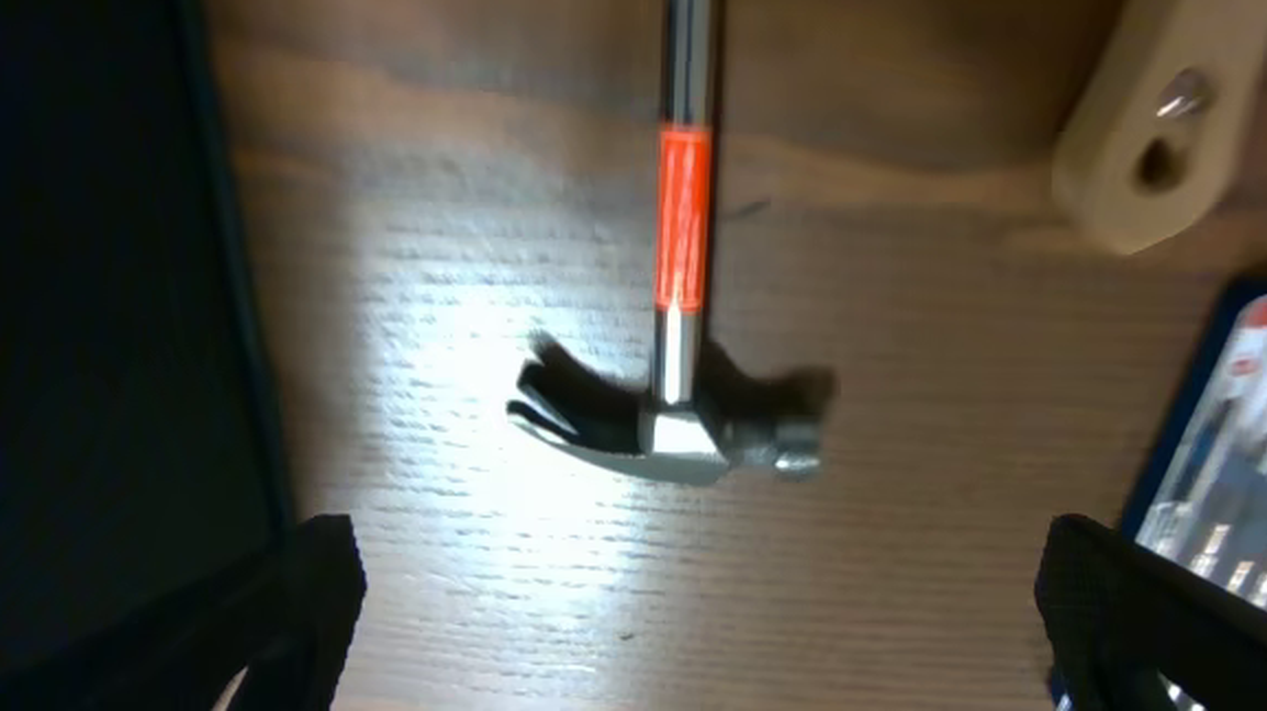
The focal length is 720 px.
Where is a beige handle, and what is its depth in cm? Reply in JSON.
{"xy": [1151, 139], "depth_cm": 12.6}
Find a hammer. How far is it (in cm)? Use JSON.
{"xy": [712, 422], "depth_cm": 15.3}
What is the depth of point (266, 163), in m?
0.14
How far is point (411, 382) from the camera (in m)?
0.16
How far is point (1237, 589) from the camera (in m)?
0.18
